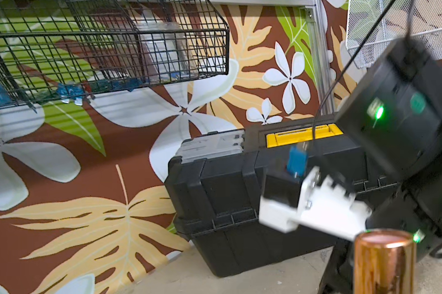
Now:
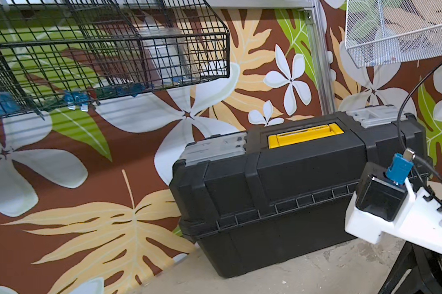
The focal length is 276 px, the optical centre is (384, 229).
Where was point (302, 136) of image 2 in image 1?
[301, 136]
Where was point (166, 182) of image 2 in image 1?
[161, 179]
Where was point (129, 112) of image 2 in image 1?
[124, 107]
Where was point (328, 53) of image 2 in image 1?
[328, 52]
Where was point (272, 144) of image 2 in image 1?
[270, 143]
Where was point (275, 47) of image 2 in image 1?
[275, 45]
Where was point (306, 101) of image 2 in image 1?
[305, 100]
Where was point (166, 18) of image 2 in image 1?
[164, 12]
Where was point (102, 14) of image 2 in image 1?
[98, 5]
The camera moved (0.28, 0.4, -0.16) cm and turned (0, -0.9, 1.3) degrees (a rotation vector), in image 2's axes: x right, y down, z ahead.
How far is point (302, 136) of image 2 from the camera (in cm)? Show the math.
Same point in image 1: (301, 136)
Lens distortion: small, but non-square pixels can throw off triangulation
Depth by eye: about 45.2 cm
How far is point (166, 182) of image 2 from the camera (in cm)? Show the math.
Same point in image 1: (161, 179)
Lens distortion: small
Without the rotation = (161, 179) rotated by (0, 0.9, -1.3) degrees = (167, 185)
Shift in y = 185 - 182 = 3 px, too small to triangulate
Depth by eye: about 51.8 cm
